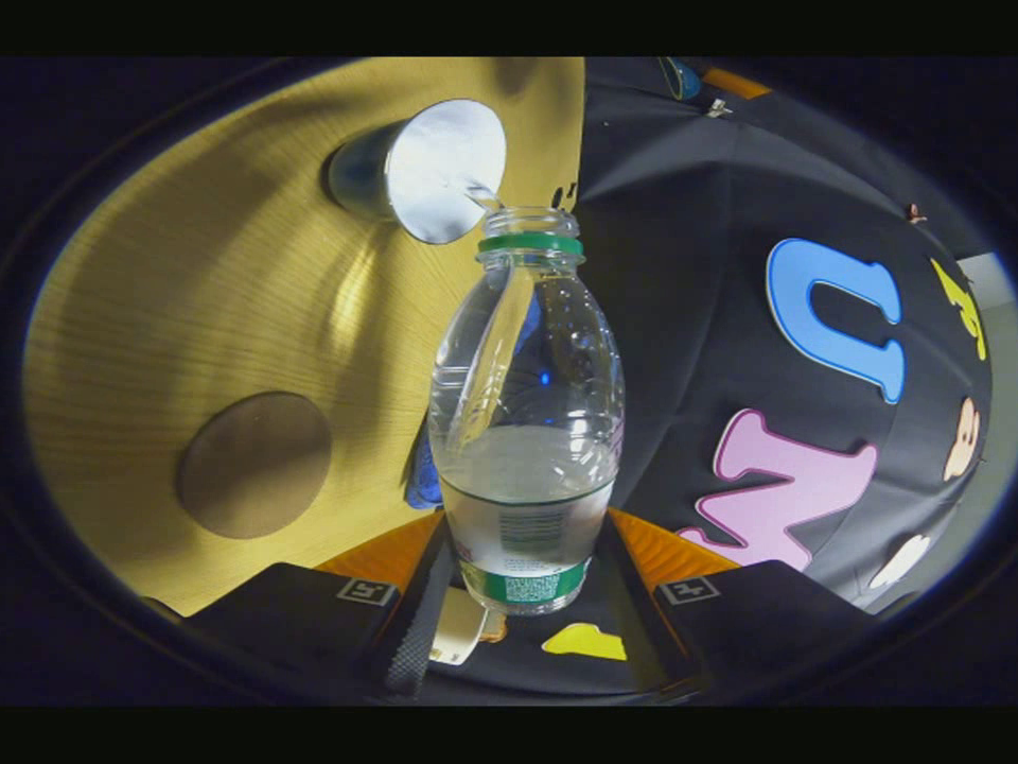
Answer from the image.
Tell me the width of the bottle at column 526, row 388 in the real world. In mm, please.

62 millimetres or so.

